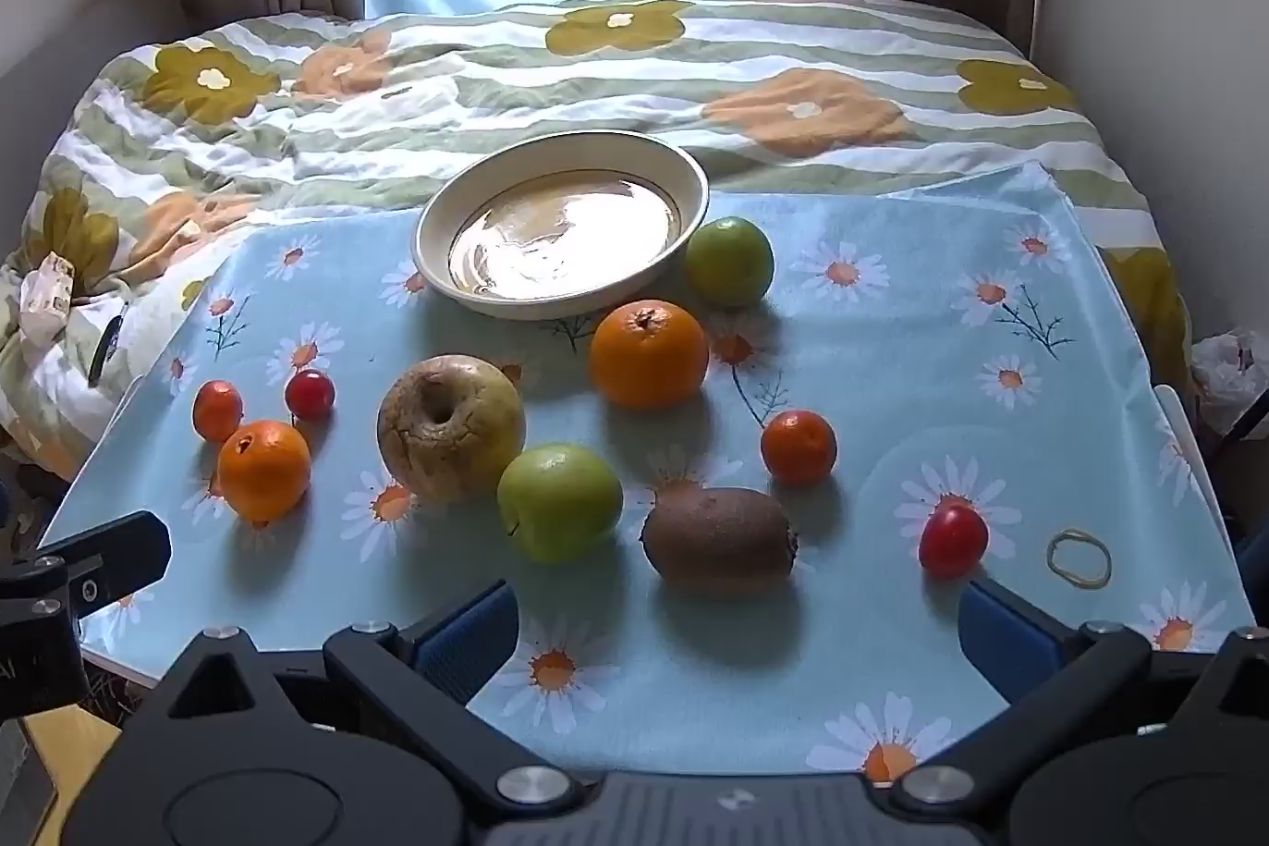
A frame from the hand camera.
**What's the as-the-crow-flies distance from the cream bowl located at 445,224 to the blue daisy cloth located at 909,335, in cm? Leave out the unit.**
32.6

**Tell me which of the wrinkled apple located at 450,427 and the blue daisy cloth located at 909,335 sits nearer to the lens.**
wrinkled apple

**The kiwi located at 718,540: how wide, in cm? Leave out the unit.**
4.5

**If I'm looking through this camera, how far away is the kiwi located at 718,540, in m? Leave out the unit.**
0.286

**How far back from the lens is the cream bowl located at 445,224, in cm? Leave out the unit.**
44.9

